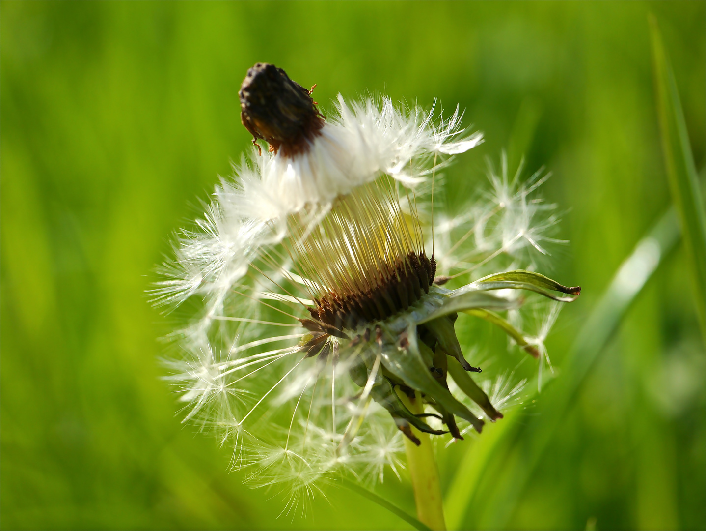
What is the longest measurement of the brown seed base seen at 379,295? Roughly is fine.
13 millimeters
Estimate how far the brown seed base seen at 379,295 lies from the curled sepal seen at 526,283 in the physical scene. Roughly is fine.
15 millimeters
